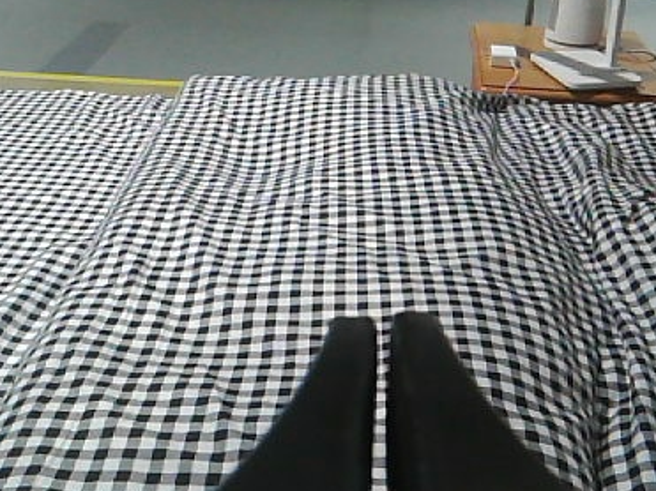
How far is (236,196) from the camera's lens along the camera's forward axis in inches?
41.53

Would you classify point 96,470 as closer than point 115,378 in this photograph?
Yes

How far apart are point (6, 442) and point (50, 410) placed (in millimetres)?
36

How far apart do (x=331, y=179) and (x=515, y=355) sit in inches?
15.13

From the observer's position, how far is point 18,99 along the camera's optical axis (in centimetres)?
167.0

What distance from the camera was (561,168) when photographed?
3.934 ft

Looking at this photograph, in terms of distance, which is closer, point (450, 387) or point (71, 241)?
point (450, 387)

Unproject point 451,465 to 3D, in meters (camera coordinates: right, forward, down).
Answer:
(0.012, 0.089, 0.022)

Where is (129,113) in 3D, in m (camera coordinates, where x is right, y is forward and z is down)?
(-0.356, 1.594, -0.239)

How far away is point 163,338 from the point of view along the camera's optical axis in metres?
0.776

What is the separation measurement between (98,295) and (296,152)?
1.303 ft

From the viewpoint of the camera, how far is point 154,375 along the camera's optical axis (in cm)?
72.4

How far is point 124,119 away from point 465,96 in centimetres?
62.6

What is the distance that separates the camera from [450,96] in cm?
130.4

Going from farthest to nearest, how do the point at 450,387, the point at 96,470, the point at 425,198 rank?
1. the point at 425,198
2. the point at 96,470
3. the point at 450,387

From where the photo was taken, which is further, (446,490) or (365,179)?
(365,179)

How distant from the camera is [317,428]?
0.328 ft

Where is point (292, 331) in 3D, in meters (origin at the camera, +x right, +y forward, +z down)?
(-0.030, 0.784, 0.075)

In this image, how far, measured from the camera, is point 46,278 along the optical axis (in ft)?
3.402

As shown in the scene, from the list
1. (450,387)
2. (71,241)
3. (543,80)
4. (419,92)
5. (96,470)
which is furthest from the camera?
(543,80)

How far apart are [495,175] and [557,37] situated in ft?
3.118

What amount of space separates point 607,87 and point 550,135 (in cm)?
34.4

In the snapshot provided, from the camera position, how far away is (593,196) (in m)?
1.041
